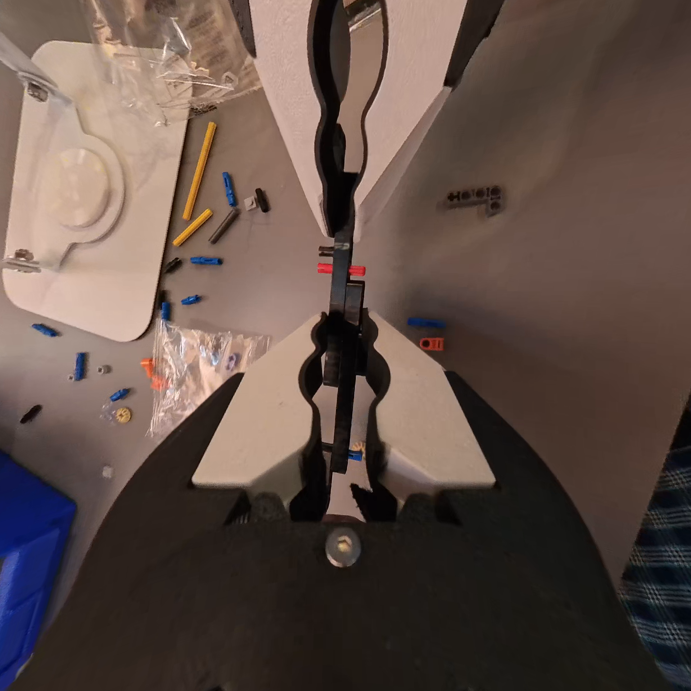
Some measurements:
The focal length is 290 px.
Find the distance between the lone orange connector near <432, 343> and the camera. Give it in mm. A rough figure will do. Use a full sentence. Answer: The lone orange connector near <432, 343> lies at roughly 185 mm from the camera.
Is the white board near <148, 245> or is the black pin near <324, 250> the farther one from the camera? Use a full sentence. Answer: Between the white board near <148, 245> and the black pin near <324, 250>, the one lying at greater depth is the white board.
In terms of depth, which comes first from the camera: point <58, 441> or the grey table near <542, 261>? Use a full sentence. Answer: Between point <58, 441> and the grey table near <542, 261>, the one more in the foreground is the grey table near <542, 261>.
